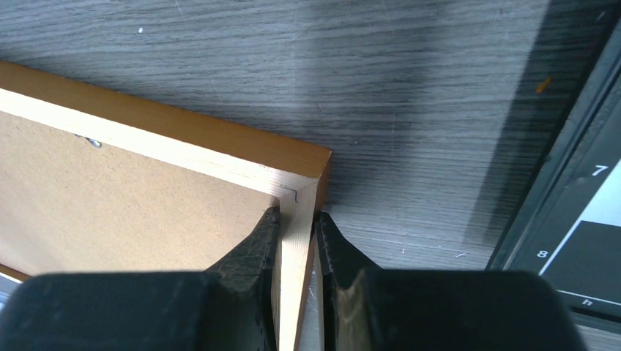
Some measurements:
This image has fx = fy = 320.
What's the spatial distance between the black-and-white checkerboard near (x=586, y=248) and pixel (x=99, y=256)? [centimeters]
roughly 32.2 centimeters
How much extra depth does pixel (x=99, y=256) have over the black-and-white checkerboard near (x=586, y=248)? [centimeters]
roughly 17.3 centimeters
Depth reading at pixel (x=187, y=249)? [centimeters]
roughly 21.0 centimeters
